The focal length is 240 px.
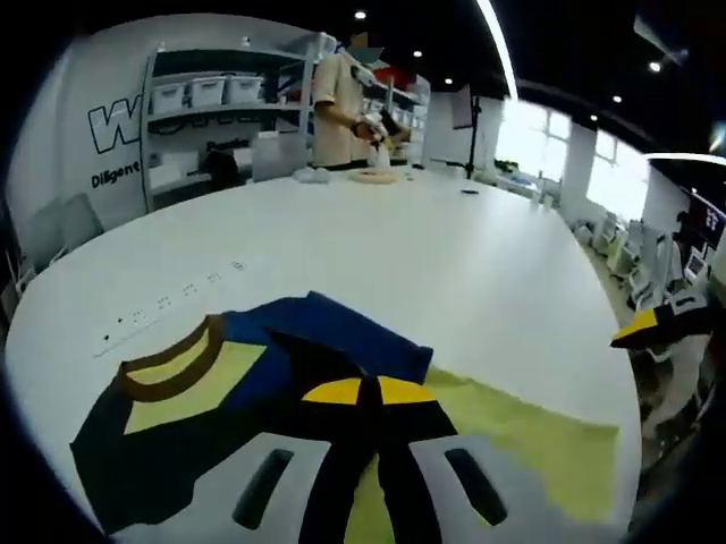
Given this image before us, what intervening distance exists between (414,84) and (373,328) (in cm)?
521.2

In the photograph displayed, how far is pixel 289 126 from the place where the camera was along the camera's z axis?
7.930 ft

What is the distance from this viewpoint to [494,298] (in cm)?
29.6

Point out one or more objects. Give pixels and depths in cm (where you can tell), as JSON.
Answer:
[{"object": "shelving", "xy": [203, 119]}, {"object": "white table", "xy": [454, 261], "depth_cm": 38.2}, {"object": "long light strip", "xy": [499, 44]}]

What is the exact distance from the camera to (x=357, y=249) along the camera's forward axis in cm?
38.6

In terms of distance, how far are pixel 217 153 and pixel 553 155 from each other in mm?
6023

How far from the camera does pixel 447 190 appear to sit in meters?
0.971

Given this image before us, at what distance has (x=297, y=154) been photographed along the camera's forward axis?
6.643 ft

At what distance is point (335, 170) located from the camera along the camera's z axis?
46.38 inches

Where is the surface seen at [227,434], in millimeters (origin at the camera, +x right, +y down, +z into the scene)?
(-96, 111, 115)

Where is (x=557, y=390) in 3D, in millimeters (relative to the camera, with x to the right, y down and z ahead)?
(190, 119, 163)

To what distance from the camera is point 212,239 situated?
380 millimetres

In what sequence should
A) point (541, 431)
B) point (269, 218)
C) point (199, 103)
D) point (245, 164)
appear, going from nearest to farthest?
point (541, 431) → point (269, 218) → point (199, 103) → point (245, 164)

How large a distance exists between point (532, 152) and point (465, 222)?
5.440 m

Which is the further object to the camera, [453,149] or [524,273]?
[453,149]

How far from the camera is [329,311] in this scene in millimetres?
231

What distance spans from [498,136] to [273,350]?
597.0cm

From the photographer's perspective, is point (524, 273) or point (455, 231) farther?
point (455, 231)
